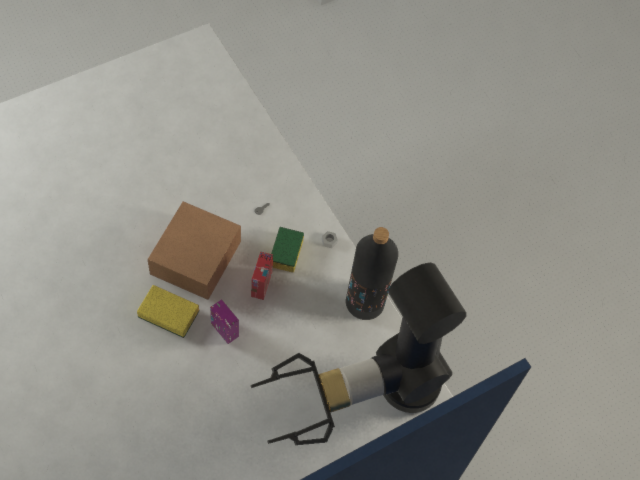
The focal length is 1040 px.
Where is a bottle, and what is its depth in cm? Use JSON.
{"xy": [371, 274], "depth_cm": 209.4}
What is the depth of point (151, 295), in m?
2.247
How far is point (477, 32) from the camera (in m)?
3.594
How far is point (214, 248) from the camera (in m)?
2.263
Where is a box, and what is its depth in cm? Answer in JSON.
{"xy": [224, 321], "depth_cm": 216.5}
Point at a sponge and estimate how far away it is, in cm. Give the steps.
Position in the image: (168, 311)
Opposite edges: (143, 300), (192, 322)
Size in the image = sqrt((192 - 143)**2 + (322 - 300)**2) = 54 px
Real size ~ 11.9 cm
Depth = focal length * real size / size in the image = 1040 * 11.9 / 54 = 229.2 cm
